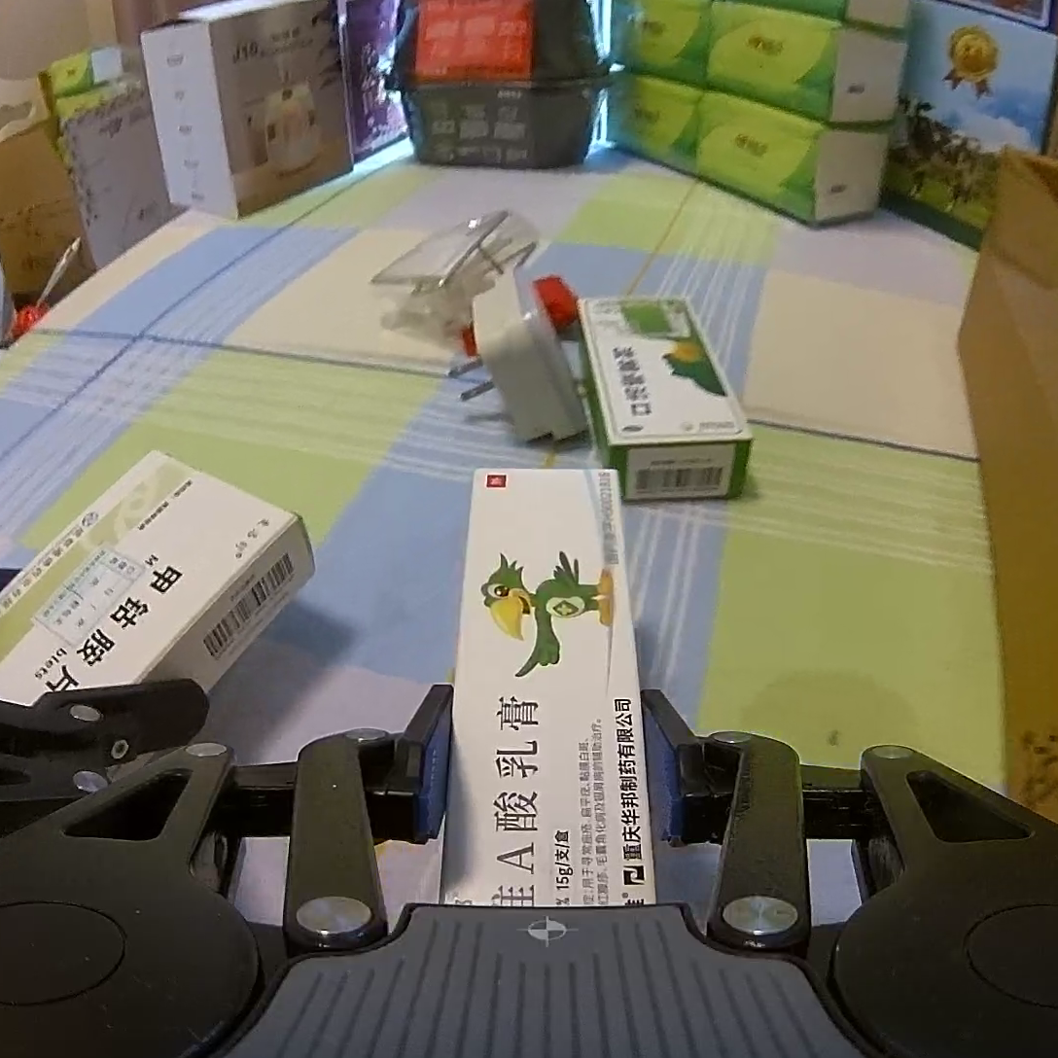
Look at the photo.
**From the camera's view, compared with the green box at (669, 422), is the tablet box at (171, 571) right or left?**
left

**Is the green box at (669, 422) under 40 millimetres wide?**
no

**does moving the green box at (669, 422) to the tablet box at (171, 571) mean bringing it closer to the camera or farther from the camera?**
closer

